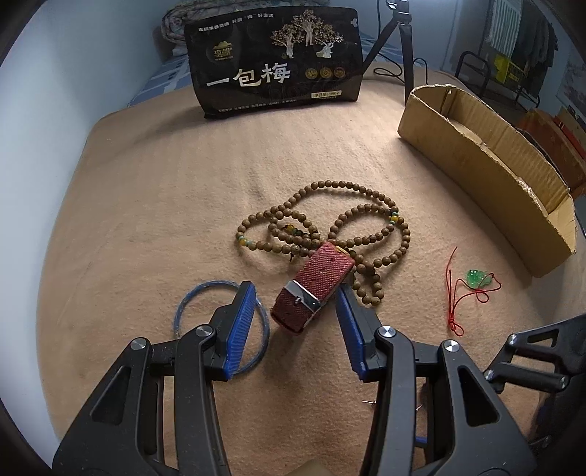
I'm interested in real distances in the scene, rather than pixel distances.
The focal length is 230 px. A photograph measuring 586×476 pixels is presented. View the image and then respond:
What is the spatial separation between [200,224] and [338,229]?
11.6 cm

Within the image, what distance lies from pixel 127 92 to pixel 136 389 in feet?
2.42

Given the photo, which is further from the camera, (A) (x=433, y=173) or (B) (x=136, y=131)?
(B) (x=136, y=131)

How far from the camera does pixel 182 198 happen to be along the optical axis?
20.0 cm

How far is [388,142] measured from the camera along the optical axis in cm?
23.7

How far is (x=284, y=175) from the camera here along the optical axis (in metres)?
0.21

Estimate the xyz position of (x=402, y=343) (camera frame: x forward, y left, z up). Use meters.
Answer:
(0.068, -0.039, -0.041)

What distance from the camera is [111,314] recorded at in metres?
0.14

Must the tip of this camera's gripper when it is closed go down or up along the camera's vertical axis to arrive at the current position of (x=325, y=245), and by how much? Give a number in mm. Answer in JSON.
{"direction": "up", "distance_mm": 28}

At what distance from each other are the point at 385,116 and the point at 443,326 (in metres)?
0.27

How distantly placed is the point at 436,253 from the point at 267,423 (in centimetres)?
18.2

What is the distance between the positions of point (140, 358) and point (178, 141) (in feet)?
0.90

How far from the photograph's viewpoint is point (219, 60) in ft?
0.71

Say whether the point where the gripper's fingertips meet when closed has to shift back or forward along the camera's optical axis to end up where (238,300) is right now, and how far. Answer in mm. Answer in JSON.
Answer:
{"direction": "back", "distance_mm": 32}

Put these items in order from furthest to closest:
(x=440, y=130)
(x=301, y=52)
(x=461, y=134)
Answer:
(x=301, y=52), (x=440, y=130), (x=461, y=134)

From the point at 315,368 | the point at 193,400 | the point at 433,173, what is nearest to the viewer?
the point at 193,400

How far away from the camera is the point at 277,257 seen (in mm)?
167

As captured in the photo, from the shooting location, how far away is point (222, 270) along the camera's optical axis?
0.16 m

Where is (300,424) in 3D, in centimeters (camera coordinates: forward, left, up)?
(10.6, -0.5, -12.5)

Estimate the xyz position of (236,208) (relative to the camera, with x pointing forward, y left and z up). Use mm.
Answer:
(192, 50, 20)

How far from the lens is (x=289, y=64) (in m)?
0.24

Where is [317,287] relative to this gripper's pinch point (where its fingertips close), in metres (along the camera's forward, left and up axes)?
(-0.027, -0.012, 0.008)

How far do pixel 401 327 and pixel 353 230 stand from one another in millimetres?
85

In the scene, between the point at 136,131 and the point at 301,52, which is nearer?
the point at 301,52

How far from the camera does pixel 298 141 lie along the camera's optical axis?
0.24 metres

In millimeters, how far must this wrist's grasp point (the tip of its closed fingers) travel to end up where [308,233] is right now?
55
